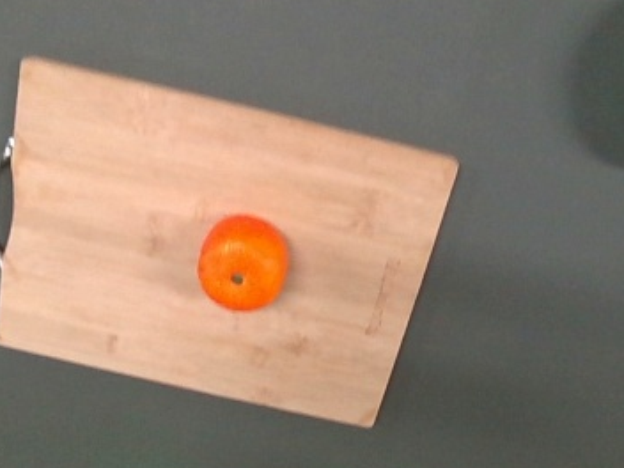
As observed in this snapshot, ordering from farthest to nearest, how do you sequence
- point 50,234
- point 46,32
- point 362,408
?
point 362,408, point 50,234, point 46,32

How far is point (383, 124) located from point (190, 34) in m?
0.158

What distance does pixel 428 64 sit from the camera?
51.5cm

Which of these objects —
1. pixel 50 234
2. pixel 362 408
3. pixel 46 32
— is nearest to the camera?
pixel 46 32

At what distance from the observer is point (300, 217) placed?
534mm

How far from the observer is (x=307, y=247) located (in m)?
0.541

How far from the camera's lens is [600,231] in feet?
1.813

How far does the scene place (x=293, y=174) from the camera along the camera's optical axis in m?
0.525

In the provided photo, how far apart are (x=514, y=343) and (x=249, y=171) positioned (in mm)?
264

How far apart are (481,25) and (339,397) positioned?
1.029ft

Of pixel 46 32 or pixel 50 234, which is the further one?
pixel 50 234

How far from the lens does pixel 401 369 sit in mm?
585

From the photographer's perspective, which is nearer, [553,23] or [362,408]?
[553,23]

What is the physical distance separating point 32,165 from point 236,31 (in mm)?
187

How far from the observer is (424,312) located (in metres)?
0.570

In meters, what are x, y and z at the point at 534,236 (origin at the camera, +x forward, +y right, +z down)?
(0.553, 0.175, 0.003)

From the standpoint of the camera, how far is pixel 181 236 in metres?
0.539

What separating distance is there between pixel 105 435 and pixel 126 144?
0.873 feet

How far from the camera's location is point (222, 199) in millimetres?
531

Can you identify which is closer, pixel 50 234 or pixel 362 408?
pixel 50 234

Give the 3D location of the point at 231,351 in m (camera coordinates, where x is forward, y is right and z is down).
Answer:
(0.567, -0.068, 0.099)

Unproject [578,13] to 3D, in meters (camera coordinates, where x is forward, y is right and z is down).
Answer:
(0.506, 0.189, -0.157)

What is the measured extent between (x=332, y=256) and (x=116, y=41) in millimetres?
229
